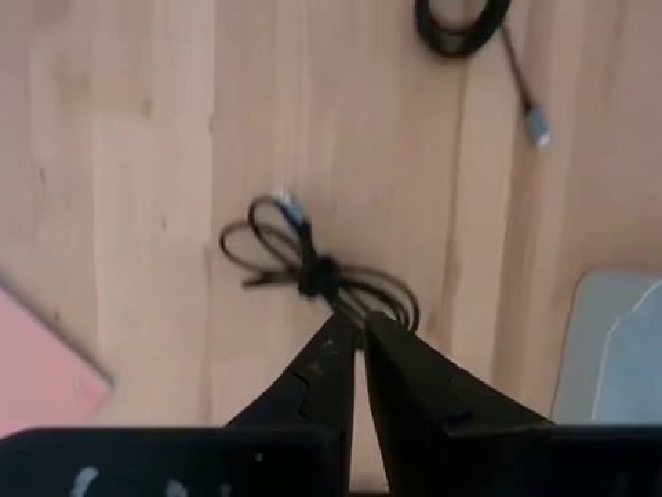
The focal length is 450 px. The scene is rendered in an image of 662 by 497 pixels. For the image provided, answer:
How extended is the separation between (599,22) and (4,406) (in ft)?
1.830

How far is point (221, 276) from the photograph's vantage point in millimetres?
357

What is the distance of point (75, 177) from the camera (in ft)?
1.127

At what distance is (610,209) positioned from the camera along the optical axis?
36.4 cm

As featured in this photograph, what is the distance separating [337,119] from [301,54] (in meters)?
0.055

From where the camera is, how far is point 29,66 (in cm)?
33.2

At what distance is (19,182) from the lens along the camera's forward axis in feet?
1.122

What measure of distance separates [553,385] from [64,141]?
44.4 centimetres

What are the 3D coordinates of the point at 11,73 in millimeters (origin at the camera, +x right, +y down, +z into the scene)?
(-243, -133, 332)

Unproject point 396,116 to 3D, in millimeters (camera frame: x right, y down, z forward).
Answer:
(51, -102, 348)

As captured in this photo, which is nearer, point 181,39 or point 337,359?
point 337,359

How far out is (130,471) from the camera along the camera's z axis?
3.5cm

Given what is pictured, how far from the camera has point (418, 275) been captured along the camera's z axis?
0.364m

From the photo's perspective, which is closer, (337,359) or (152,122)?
(337,359)

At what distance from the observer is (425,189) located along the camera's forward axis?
0.356 meters

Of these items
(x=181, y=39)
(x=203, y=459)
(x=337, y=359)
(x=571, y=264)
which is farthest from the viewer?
(x=571, y=264)

